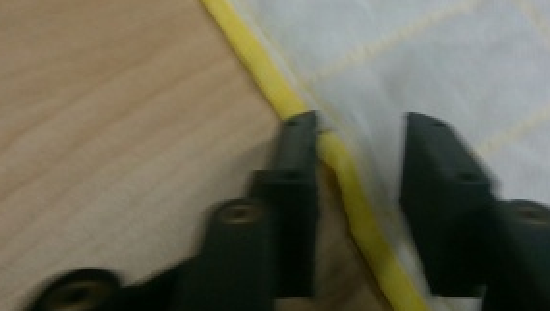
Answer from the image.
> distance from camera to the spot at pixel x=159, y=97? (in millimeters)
Around 129 mm.
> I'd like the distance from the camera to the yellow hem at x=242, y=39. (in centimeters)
Around 13.6 cm.
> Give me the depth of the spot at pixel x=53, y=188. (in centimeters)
Around 11.9 cm.
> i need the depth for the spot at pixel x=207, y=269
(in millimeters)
Around 61 mm.
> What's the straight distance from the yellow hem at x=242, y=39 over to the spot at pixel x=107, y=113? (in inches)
Around 1.8 in.
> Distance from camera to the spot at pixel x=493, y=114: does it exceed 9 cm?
Yes.
